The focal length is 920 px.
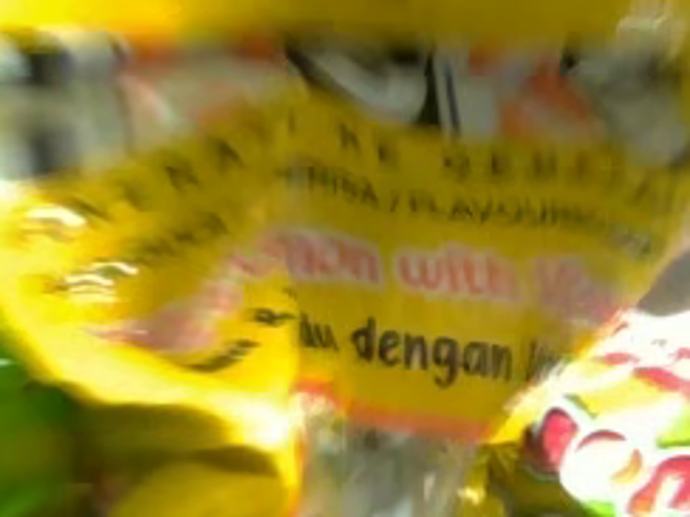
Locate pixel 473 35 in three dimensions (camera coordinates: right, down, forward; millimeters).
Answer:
(14, -25, 101)

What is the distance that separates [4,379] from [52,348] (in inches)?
1.46

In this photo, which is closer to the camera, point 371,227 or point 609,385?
point 371,227

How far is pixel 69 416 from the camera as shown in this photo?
0.143 metres

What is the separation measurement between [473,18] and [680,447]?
81 millimetres

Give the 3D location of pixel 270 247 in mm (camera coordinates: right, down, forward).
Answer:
(-8, -1, 108)

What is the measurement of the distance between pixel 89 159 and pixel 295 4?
2.8cm

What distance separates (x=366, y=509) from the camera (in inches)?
4.75

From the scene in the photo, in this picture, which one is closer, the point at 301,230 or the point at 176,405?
the point at 301,230

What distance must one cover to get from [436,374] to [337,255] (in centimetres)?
1.8

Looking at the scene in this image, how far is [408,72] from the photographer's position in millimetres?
101

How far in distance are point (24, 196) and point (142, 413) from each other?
4.3cm

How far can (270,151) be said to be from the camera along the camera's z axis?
10.4cm

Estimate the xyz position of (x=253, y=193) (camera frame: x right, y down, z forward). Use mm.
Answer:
(-10, -8, 106)

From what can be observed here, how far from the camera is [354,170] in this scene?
103 millimetres

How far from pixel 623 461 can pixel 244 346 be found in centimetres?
6.7

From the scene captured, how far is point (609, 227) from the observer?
10.4 cm

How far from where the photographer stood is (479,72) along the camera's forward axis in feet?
0.332

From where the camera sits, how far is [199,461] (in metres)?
0.134

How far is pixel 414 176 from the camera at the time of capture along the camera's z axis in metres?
0.103
